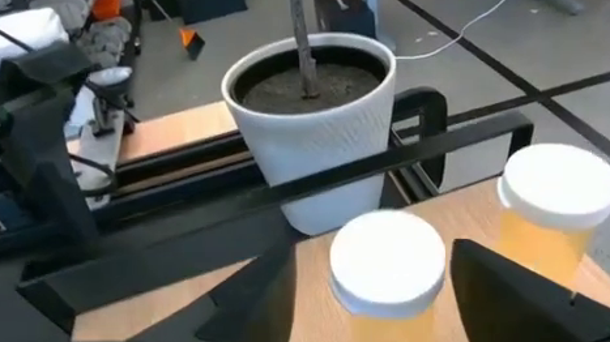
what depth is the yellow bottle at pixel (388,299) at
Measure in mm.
About 89mm
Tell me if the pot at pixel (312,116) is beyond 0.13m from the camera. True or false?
True
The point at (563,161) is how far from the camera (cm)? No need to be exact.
About 11cm
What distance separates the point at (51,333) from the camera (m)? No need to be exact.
About 0.35m
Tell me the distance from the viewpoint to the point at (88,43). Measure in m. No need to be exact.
About 2.60m
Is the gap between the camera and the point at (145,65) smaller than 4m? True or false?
True
